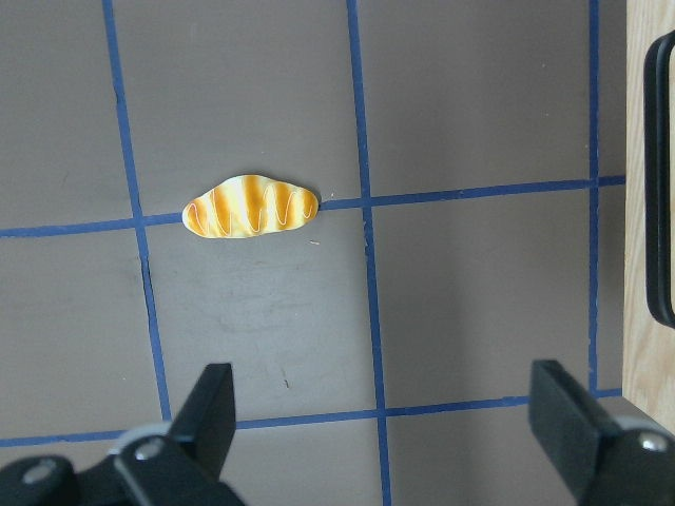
- depth from camera for the handle seen at (657, 62)
Reply in plain English.
- The picture puts the handle seen at (657, 62) at a depth of 31.6 cm.
- Left or right: where is the handle seen at (657, 62) relative to the jaws? Reply in plain English.
- For alignment with the handle seen at (657, 62), the direction of travel is right.
- How far vertically does the handle seen at (657, 62) sit from the gripper's forward line, in the gripper's own frame? Reply in plain English.
- In the tool frame, the handle seen at (657, 62)'s up/down displacement from the approach line is 12.5 cm up.
